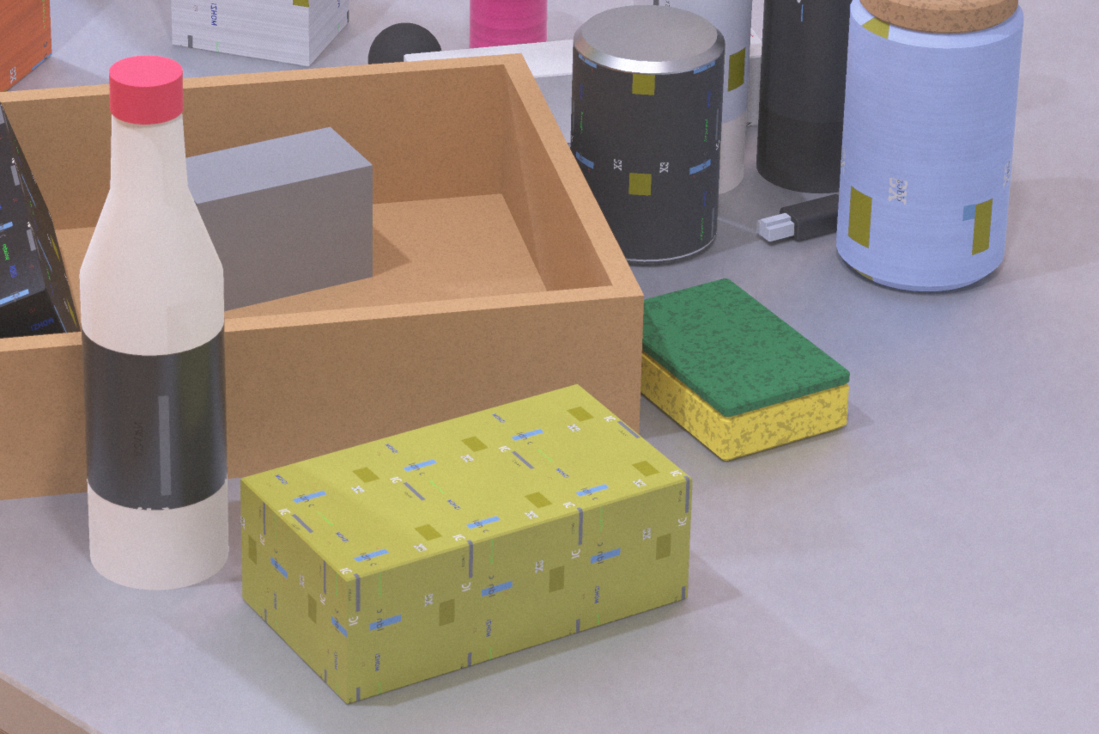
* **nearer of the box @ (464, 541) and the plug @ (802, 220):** box
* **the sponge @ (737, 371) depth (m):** 1.93
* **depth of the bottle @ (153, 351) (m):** 1.76
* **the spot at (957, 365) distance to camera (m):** 2.00
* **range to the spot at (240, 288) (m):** 2.02
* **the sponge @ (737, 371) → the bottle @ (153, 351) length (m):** 0.31
